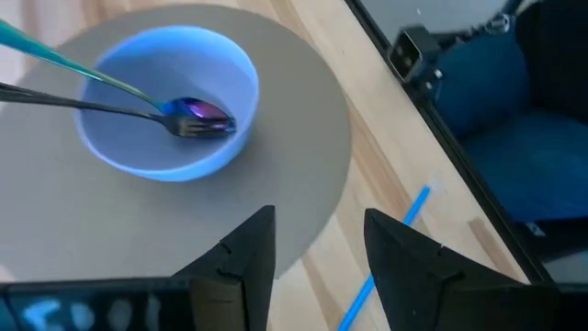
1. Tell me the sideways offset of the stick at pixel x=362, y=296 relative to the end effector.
right 5.1cm
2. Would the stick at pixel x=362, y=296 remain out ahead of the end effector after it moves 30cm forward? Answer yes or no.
no
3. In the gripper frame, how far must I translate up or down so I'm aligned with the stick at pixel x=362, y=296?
down 15.2cm
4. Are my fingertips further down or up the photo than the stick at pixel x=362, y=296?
up
